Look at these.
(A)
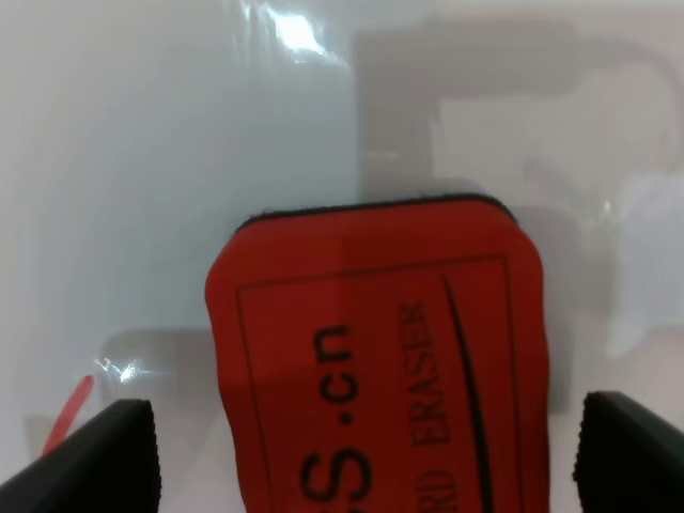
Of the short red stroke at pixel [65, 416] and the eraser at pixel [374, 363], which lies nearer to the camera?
The eraser is nearer.

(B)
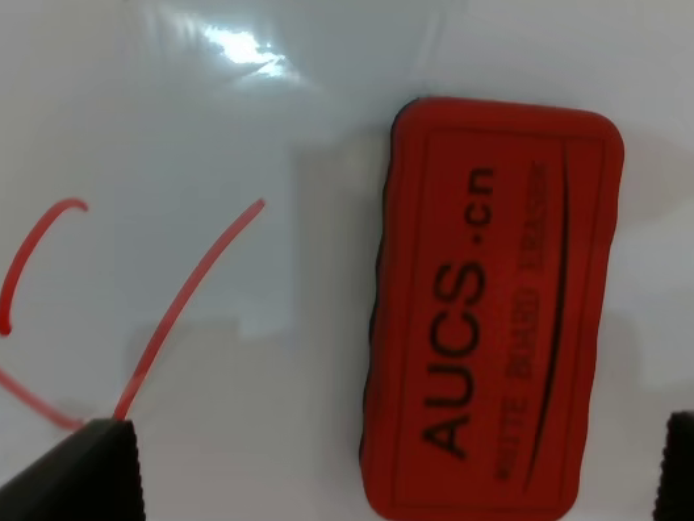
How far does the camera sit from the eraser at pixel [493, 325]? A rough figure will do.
Roughly 0.20m.

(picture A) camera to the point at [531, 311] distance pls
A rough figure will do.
Close to 0.11m.

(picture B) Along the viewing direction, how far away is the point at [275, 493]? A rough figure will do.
Its depth is about 0.22m.

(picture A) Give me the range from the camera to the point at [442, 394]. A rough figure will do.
About 0.11m from the camera.

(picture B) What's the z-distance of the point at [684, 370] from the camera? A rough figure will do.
Roughly 0.23m from the viewpoint.

